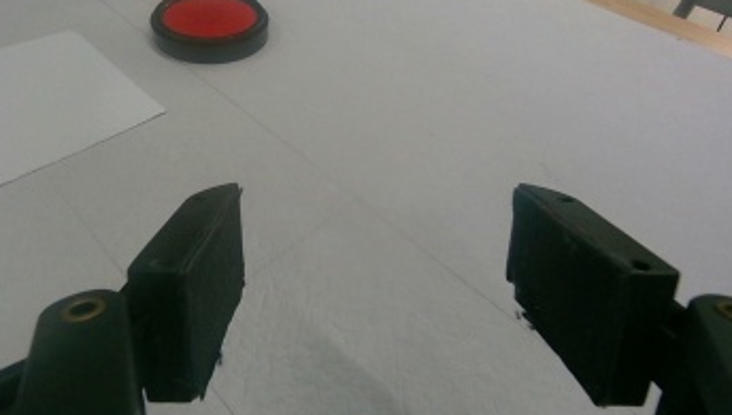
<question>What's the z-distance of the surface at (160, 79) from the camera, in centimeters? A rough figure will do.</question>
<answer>Estimated at 24 centimeters.</answer>
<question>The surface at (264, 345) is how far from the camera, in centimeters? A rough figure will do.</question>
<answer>Approximately 15 centimeters.</answer>
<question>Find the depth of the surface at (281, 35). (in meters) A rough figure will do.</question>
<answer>The surface at (281, 35) sits about 0.28 meters away.</answer>
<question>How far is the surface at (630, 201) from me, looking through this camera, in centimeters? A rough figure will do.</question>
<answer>About 22 centimeters from the camera.</answer>
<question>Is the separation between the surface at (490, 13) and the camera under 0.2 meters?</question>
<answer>no</answer>
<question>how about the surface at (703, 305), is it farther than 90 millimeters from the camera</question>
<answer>no</answer>
